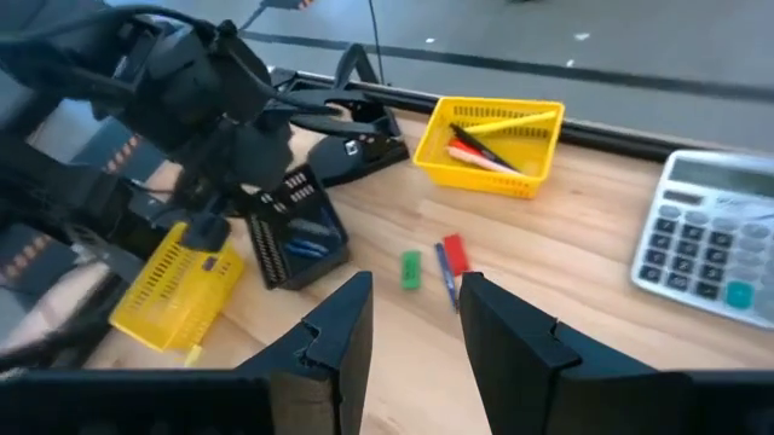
If someone wants the gripper to touch the red pen at (466, 154), which way, right or left, should they move it in the camera's view?
right

Is 'go left' good advice for getting the gripper to the grey calculator at (716, 239), judging by the camera view?
no

If someone who confuses left with right were asked to point at the object on the right here, which would they point at, the red pen at (466, 154) or the grey calculator at (716, 239)?
the red pen

If the robot must leave behind whichever item appears nearer the top of the photo, which of the grey calculator at (716, 239) or the red pen at (466, 154) does it take?
the grey calculator

